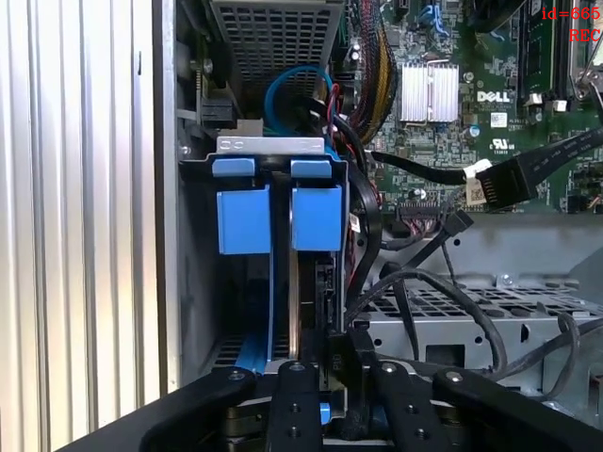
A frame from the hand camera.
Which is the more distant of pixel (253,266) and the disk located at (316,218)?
pixel (253,266)
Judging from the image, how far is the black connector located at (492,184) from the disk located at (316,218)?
66 millimeters
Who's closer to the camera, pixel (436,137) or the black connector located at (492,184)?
the black connector located at (492,184)
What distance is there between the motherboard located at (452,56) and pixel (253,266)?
226 millimeters
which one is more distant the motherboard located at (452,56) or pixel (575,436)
the motherboard located at (452,56)
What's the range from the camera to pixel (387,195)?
292 millimeters
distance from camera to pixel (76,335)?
307 millimeters
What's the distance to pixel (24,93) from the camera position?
295 millimeters
